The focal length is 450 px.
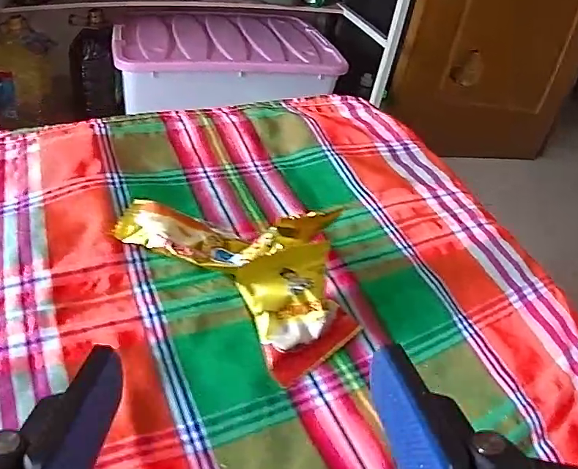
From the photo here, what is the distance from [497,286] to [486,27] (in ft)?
3.670

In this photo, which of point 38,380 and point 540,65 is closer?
point 38,380

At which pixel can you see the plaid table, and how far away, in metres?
[251, 464], 0.167 metres

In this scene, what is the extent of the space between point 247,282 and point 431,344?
0.349 ft

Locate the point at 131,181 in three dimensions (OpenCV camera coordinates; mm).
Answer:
(-97, -33, 265)

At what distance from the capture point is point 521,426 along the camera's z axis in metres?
0.196

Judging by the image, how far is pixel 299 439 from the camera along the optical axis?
17.9 centimetres

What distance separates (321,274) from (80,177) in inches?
6.19

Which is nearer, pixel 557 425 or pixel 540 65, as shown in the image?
pixel 557 425

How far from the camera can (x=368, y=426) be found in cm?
18.8

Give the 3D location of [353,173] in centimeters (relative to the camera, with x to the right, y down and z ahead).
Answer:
(4.7, -4.4, 32.2)

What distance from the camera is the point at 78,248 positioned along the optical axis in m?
0.220

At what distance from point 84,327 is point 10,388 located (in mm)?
46

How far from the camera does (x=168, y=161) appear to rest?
291 mm

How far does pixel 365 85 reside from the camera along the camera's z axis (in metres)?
1.111

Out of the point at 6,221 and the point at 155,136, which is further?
the point at 155,136

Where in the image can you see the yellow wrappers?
(280,274)

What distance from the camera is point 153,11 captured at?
1.033 meters

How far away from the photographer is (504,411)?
0.663 ft
